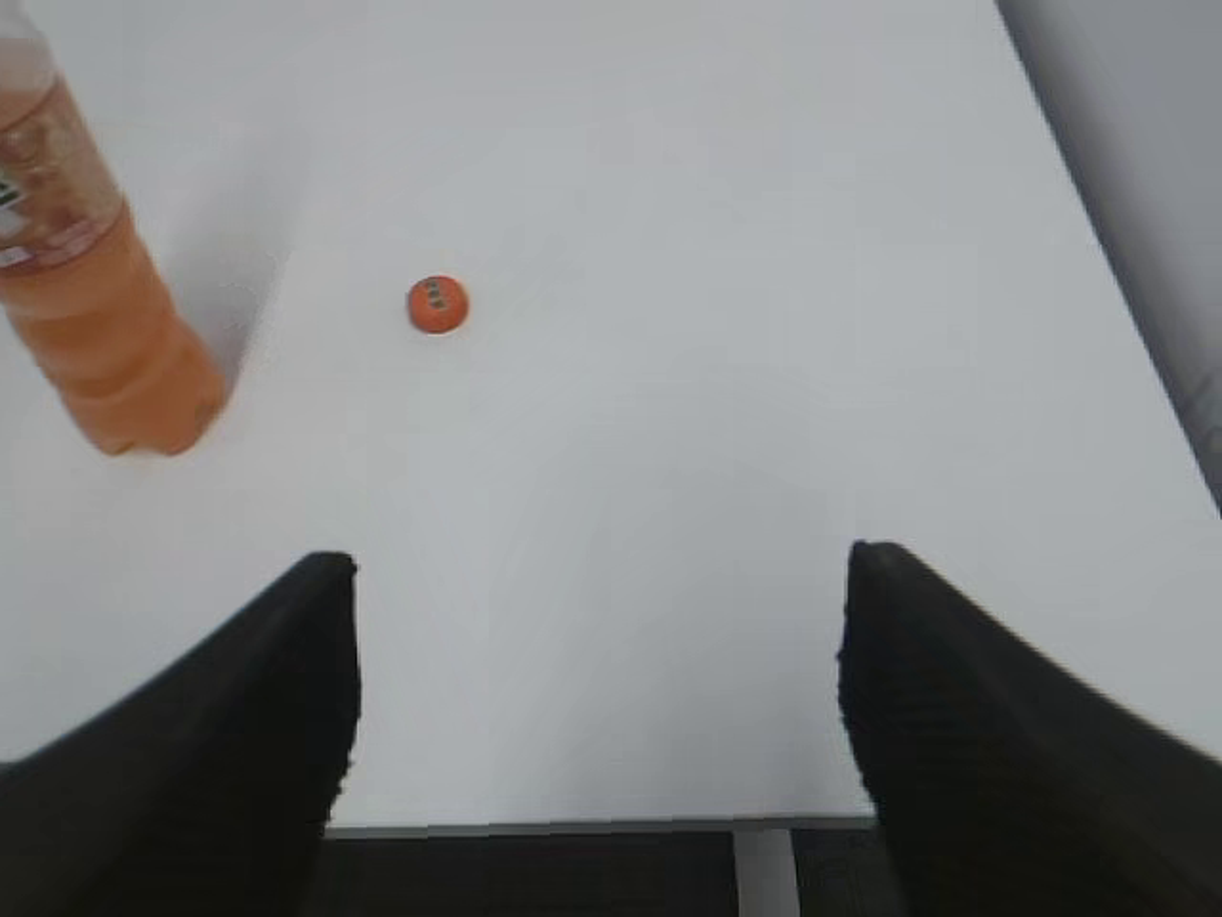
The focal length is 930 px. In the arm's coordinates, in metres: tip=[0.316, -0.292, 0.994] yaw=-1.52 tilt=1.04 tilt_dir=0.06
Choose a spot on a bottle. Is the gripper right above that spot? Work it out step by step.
Bottle: pixel (94, 308)
Where the gripper would land: (609, 906)
Gap right in the picture ~ -0.194 m
Gap up in the picture ~ 0.198 m
Picture right, in the arm's axes = (cos(yaw), sin(yaw)) = (cos(-1.52), sin(-1.52)) = (0.051, -0.999)
Picture up, in the arm's axes = (-sin(yaw), cos(yaw)) = (0.999, 0.051)
Move = gap right * picture right + gap up * picture up = -0.194 * (0.051, -0.999) + 0.198 * (0.999, 0.051) = (0.188, 0.204) m
Target = tip + move = (0.316, -0.292) + (0.188, 0.204) = (0.504, -0.088) m
Distance to move = sqrt(0.188**2 + 0.204**2) = 0.277 m
Lined up (within 0.02 m)? 0.277 >= 0.02, so no
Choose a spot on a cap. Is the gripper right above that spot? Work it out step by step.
Cap: pixel (440, 302)
Where the gripper would land: (609, 906)
Gap right in the picture ~ -0.080 m
Gap up in the picture ~ 0.266 m
Picture right, in the arm's axes = (cos(yaw), sin(yaw)) = (cos(-1.52), sin(-1.52)) = (0.051, -0.999)
Picture up, in the arm's axes = (-sin(yaw), cos(yaw)) = (0.999, 0.051)
Move = gap right * picture right + gap up * picture up = -0.080 * (0.051, -0.999) + 0.266 * (0.999, 0.051) = (0.262, 0.093) m
Target = tip + move = (0.316, -0.292) + (0.262, 0.093) = (0.578, -0.199) m
Distance to move = sqrt(0.262**2 + 0.093**2) = 0.278 m
Lined up (within 0.02 m)? 0.278 >= 0.02, so no
